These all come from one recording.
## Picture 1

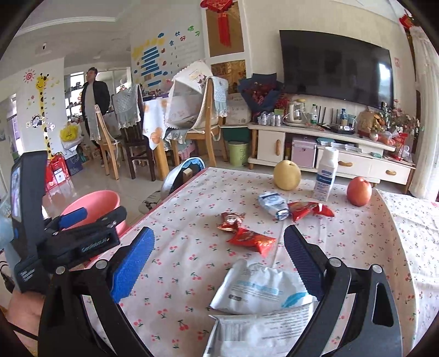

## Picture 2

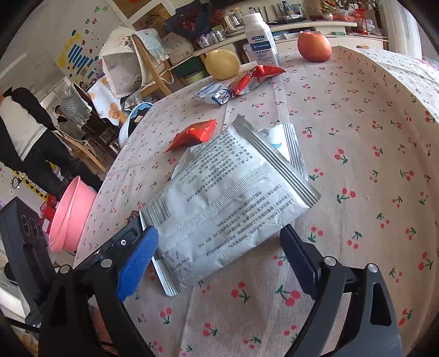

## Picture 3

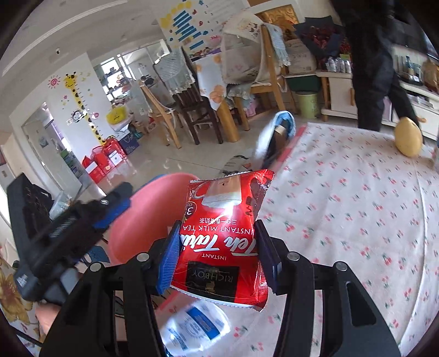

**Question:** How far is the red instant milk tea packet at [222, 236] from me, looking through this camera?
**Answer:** 10.1 centimetres

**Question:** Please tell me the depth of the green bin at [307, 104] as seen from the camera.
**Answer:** 124.3 centimetres

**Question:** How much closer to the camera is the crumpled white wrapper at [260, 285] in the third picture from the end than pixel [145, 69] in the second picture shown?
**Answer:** 85.4 centimetres

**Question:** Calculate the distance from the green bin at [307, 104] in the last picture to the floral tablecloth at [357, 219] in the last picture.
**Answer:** 141.9 centimetres

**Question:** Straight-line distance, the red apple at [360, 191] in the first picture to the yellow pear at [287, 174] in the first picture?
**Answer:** 21.0 centimetres

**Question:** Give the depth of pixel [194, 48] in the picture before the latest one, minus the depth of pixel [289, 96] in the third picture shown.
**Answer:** -21.1 centimetres

